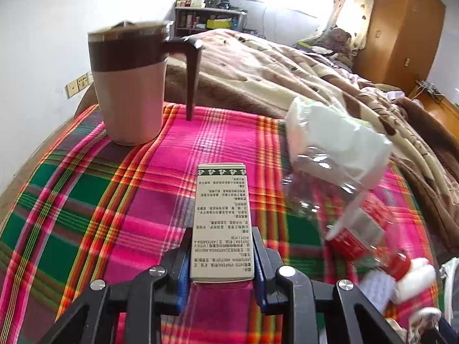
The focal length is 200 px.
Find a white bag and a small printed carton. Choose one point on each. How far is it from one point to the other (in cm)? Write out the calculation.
White bag: at (338, 130), depth: about 19.1 cm
Small printed carton: at (222, 221), depth: about 10.2 cm
Offset in the image plane: about 15.1 cm
Depth offset = 19.1 - 10.2 = 8.9 cm
Total distance = sqrt(offset in the image plane^2 + depth offset^2) = sqrt(15.1^2 + 8.9^2) = 17.5 cm
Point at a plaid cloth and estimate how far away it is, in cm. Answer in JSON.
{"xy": [71, 205], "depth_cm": 14.8}
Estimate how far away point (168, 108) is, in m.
0.266
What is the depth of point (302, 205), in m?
0.188
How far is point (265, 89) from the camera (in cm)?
46.8
